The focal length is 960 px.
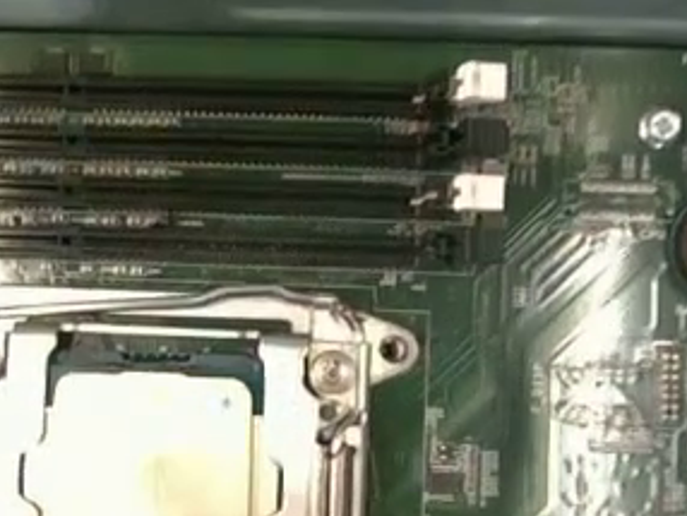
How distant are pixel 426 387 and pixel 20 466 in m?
0.081

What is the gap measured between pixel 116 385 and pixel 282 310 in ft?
0.117

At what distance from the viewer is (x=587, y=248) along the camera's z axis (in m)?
0.199

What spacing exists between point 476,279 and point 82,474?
8.7cm

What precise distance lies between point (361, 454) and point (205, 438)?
30 millimetres

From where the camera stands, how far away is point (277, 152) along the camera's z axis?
19.3cm

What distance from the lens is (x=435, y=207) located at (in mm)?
188

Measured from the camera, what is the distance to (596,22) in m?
0.198

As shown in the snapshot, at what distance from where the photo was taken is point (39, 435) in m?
0.177

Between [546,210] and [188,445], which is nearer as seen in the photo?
[188,445]

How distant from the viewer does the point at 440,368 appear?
0.194 m

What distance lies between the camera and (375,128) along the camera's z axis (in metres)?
0.195

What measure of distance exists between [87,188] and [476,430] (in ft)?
0.300

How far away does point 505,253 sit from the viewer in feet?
0.647

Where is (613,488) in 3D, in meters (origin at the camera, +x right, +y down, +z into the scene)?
(0.053, 0.046, 0.195)

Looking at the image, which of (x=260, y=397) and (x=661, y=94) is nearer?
(x=260, y=397)

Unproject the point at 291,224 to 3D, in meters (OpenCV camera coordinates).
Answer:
(-0.011, -0.007, 0.192)

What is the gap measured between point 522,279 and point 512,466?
0.037 metres

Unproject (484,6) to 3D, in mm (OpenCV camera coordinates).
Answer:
(26, -48, 189)

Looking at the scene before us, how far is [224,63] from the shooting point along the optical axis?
194 millimetres

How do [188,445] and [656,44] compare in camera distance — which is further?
[656,44]
